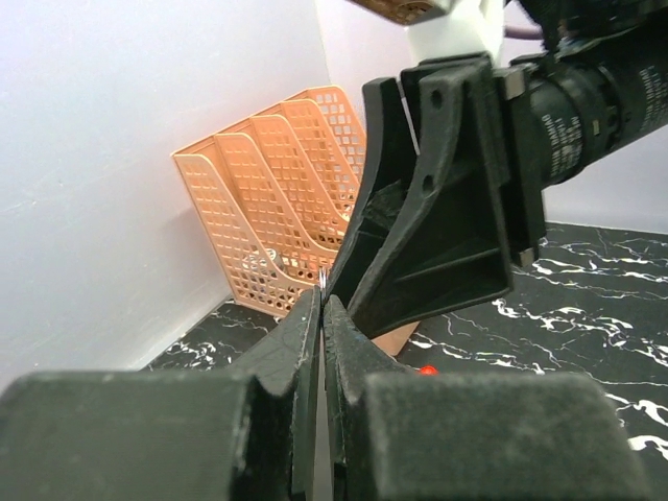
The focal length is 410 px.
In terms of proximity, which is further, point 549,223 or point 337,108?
point 337,108

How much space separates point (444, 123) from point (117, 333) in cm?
61.9

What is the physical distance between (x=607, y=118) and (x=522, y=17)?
0.53 m

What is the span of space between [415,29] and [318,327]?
148 mm

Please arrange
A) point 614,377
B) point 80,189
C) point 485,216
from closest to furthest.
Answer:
point 485,216 < point 614,377 < point 80,189

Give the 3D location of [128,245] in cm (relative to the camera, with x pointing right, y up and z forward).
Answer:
(-30.1, 1.2, 62.0)

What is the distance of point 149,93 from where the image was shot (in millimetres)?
608

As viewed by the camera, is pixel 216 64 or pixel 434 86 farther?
pixel 216 64

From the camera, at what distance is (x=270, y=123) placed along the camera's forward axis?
66.2 cm

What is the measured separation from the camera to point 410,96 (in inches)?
7.50

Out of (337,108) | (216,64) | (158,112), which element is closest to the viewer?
(158,112)

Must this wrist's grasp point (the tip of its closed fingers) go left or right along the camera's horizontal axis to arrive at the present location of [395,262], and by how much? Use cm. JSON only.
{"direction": "right", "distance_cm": 3.2}

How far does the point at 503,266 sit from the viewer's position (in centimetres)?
18.3

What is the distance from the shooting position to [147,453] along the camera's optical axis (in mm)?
30

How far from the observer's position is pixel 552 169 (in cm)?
18.4

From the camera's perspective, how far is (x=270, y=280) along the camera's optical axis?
2.023ft

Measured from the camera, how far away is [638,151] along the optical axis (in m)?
0.60

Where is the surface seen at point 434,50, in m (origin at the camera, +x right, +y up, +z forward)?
(0.049, 0.092, 0.183)

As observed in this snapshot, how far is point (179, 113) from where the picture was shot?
0.65m

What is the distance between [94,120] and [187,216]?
196 millimetres

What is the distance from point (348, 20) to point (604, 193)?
555mm

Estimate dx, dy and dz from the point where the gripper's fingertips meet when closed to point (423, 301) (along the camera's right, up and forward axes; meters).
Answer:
(0.048, -0.004, 0.047)

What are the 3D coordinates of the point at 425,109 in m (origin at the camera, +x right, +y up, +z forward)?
(0.039, 0.057, 0.161)

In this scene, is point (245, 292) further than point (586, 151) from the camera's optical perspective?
Yes

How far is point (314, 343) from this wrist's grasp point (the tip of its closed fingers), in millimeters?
47

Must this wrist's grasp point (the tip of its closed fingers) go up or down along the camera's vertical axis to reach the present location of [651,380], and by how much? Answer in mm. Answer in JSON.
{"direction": "down", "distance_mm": 112}

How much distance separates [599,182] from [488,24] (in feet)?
2.08
